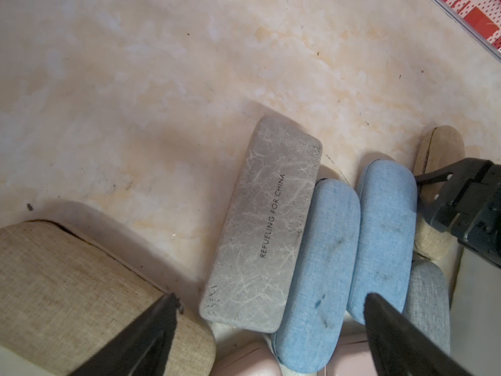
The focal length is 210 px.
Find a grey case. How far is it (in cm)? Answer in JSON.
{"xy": [244, 300], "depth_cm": 15.7}
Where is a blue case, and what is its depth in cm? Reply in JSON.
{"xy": [304, 340], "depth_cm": 16.8}
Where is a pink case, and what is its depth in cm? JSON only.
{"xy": [252, 361], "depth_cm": 16.3}
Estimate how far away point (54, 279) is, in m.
0.123
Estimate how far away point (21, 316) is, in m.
0.116
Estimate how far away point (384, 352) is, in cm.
8.0
